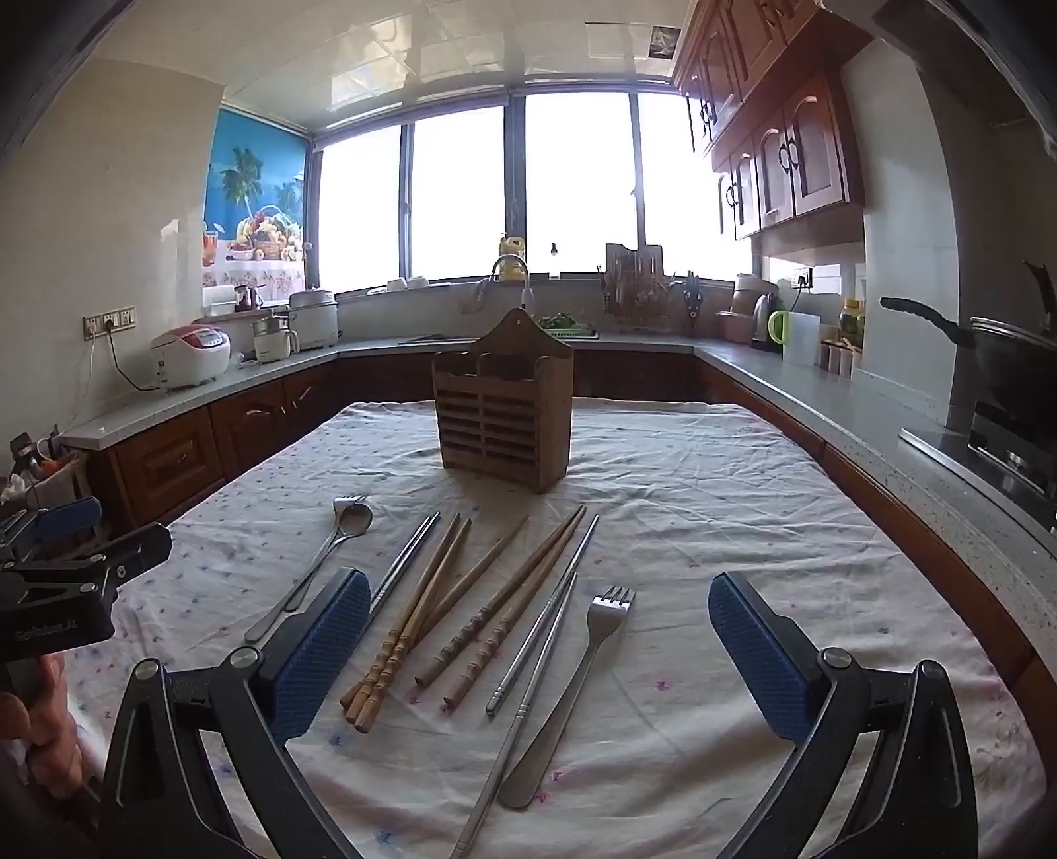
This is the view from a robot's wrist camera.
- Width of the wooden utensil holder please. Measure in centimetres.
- 15.7 centimeters
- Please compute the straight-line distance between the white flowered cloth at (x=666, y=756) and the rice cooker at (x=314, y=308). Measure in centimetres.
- 210.8 centimeters
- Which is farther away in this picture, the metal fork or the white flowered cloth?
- the metal fork
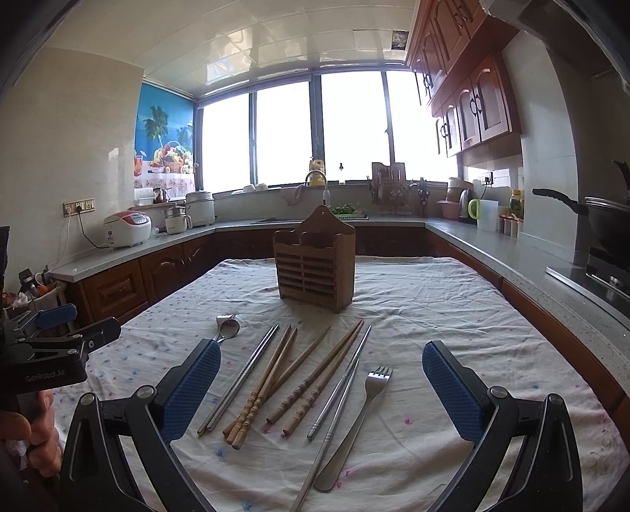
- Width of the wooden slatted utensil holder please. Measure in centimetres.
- 15.6 centimeters
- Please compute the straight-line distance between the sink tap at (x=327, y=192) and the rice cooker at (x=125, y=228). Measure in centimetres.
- 144.0 centimeters
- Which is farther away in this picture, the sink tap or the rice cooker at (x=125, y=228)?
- the sink tap
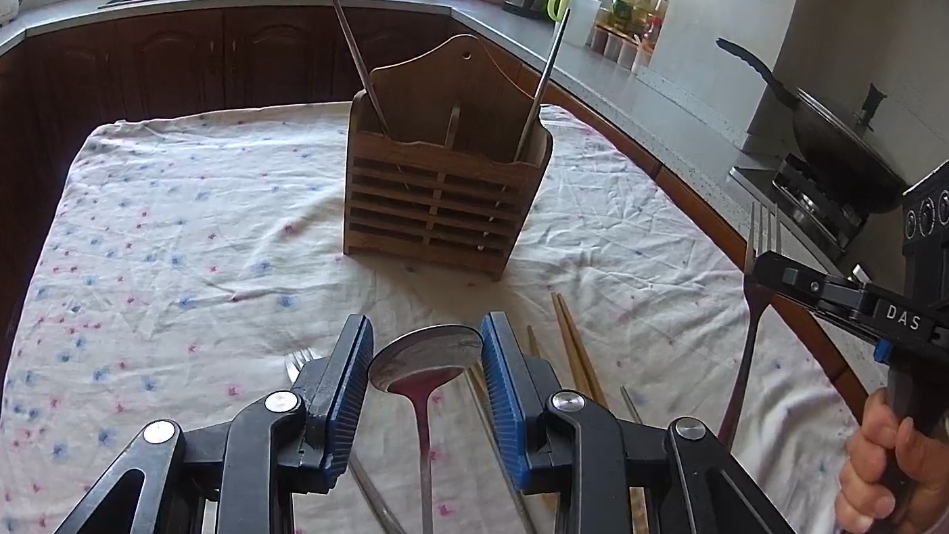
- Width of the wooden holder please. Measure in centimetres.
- 14.4 centimeters
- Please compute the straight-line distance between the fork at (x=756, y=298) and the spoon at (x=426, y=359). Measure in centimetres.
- 18.4 centimeters
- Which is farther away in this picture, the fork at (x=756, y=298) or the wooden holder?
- the wooden holder
